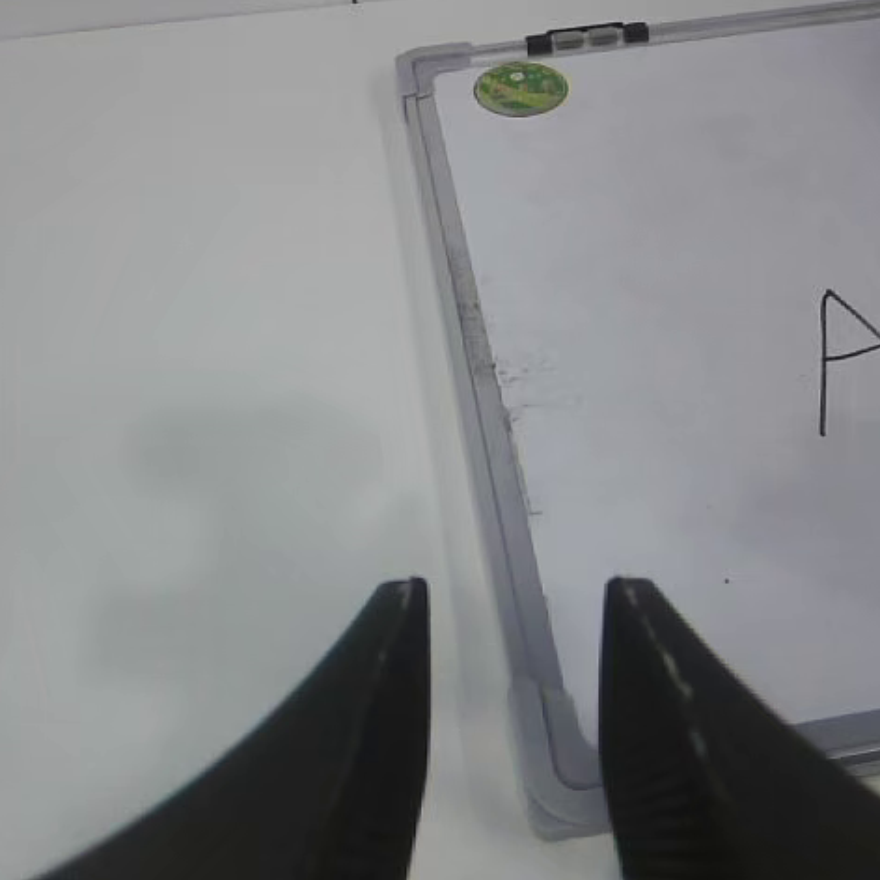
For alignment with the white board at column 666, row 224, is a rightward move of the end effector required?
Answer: yes
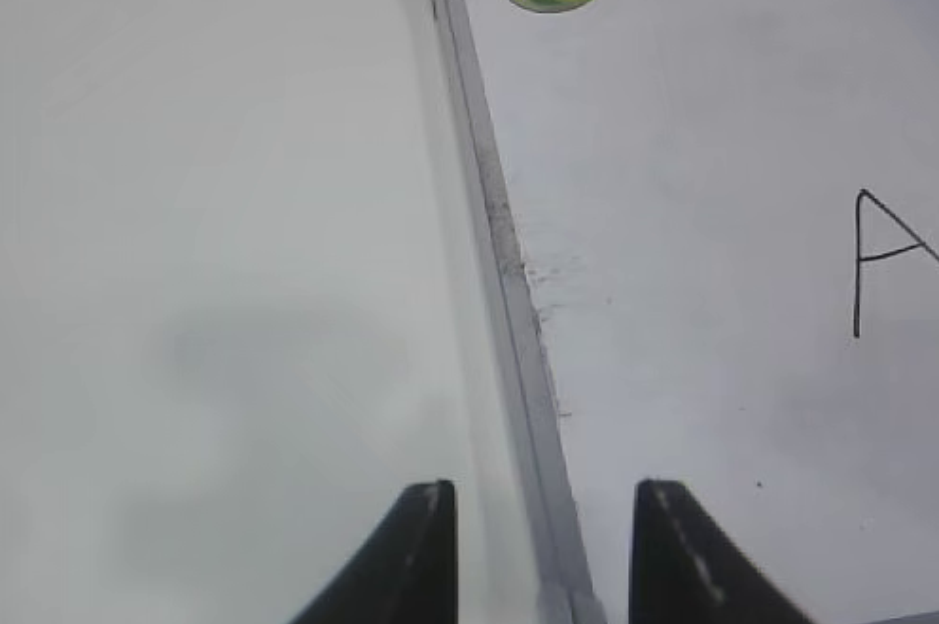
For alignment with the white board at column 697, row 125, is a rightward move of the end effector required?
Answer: yes
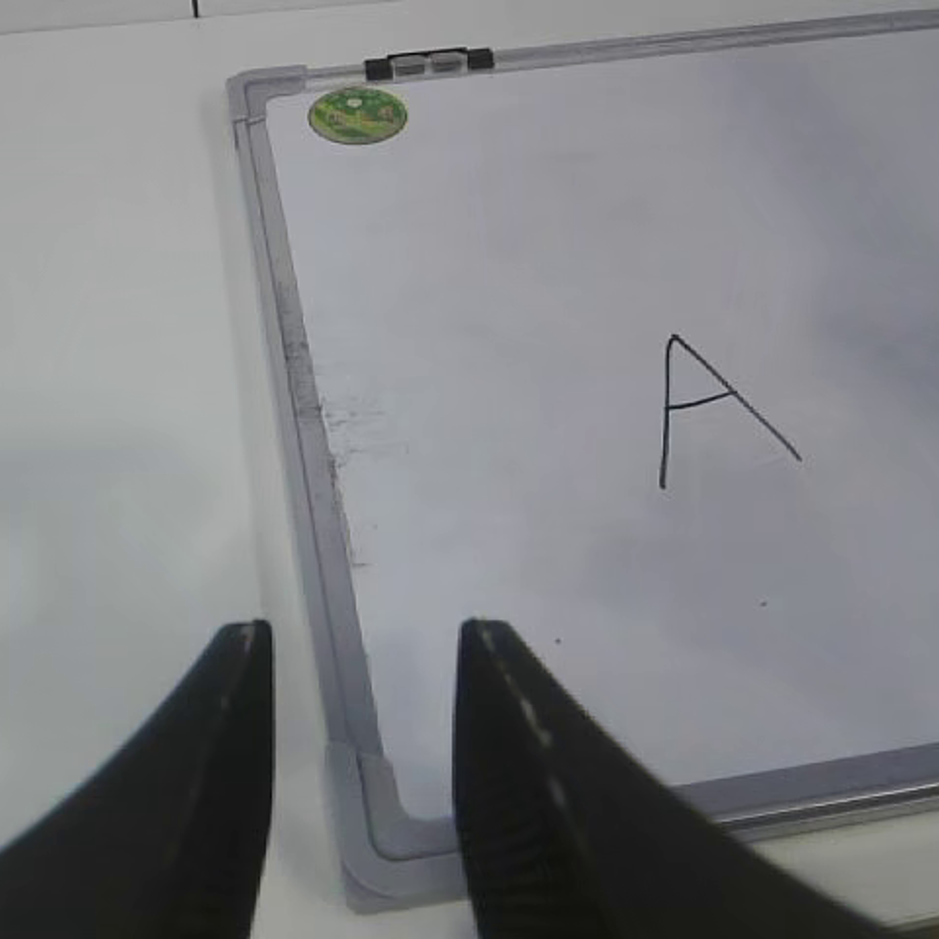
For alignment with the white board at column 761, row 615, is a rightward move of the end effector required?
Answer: yes
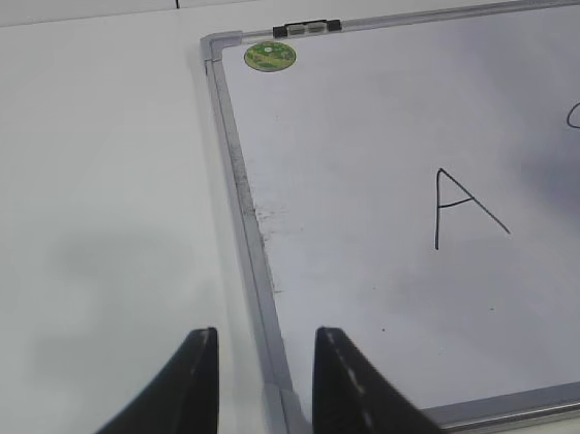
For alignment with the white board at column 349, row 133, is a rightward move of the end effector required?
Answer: yes
